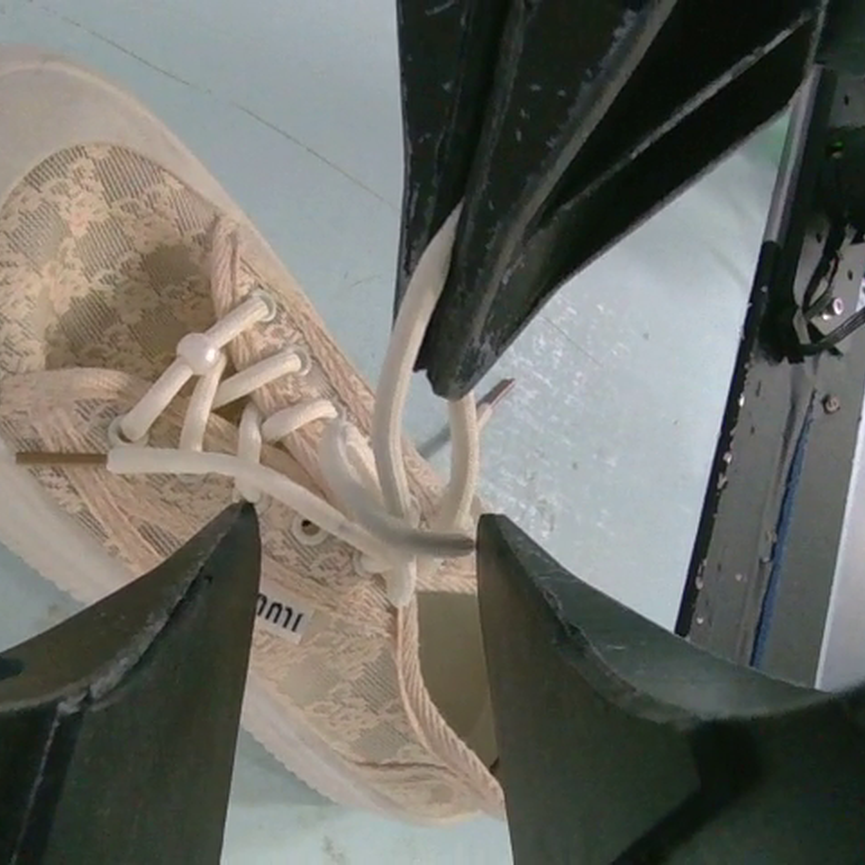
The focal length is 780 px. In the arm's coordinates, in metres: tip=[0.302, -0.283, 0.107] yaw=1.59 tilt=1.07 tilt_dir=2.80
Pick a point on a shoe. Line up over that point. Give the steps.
Shoe: pixel (118, 382)
Spot straight below the gripper: (183, 517)
Error right in the picture ≈ -0.034 m
Error up in the picture ≈ 0.031 m
Picture right, in the arm's axes = (cos(yaw), sin(yaw)) = (cos(1.59), sin(1.59)) = (-0.019, 1.000)
Picture up, in the arm's axes = (-sin(yaw), cos(yaw)) = (-1.000, -0.019)
Move = error right * picture right + error up * picture up = -0.034 * (-0.019, 1.000) + 0.031 * (-1.000, -0.019) = (-0.030, -0.035) m
Target = tip + move = (0.302, -0.283) + (-0.030, -0.035) = (0.272, -0.318) m
Length of the move = sqrt((-0.030)^2 + (-0.035)^2) = 0.046 m
Already lined up (within 0.02 m)? 0.046 >= 0.02, so no
